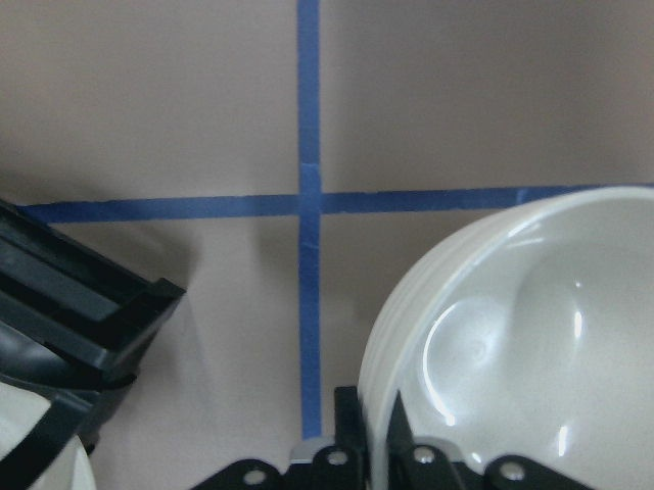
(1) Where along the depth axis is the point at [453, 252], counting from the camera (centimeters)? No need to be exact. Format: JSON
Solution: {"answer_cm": 14}
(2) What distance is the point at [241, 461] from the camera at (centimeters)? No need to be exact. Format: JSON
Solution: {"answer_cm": 11}
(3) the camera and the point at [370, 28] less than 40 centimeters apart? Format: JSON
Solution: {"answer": true}
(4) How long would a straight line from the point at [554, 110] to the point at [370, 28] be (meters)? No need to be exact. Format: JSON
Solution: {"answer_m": 0.09}
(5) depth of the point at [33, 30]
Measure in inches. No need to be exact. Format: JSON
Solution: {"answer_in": 8}
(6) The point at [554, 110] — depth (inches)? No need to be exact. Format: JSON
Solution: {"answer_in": 9}
